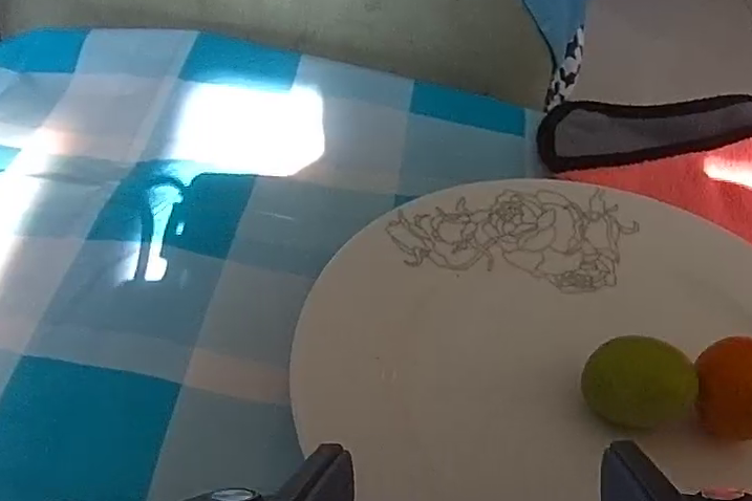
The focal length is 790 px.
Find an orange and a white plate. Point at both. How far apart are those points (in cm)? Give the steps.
Orange: at (740, 388), depth ≈ 23.3 cm
White plate: at (439, 346), depth ≈ 24.9 cm
Gap in the image plane ≈ 9.5 cm
Depth gap = 24.9 - 23.3 = 1.6 cm
Total distance = sqrt(gap in the image plane^2 + depth gap^2) = sqrt(9.5^2 + 1.6^2) = 9.6 cm
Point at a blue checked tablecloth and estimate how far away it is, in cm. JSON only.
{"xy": [41, 440], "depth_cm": 19.7}
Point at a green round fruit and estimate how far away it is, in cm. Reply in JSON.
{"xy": [639, 383], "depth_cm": 23.5}
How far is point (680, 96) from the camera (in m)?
1.161
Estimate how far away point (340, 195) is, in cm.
30.9
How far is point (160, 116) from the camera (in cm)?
32.5
